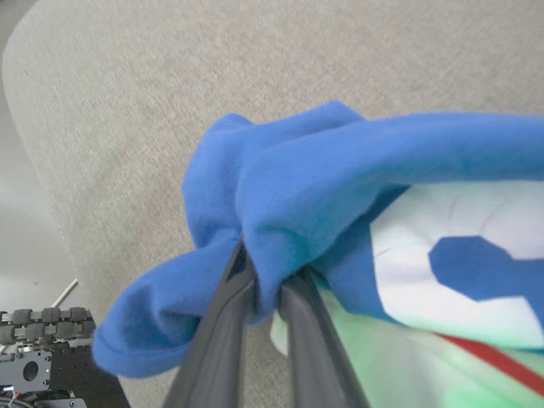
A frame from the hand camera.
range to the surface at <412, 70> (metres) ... 0.153
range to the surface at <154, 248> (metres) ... 0.156
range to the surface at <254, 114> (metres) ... 0.161
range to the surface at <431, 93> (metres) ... 0.147
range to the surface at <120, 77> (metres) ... 0.197
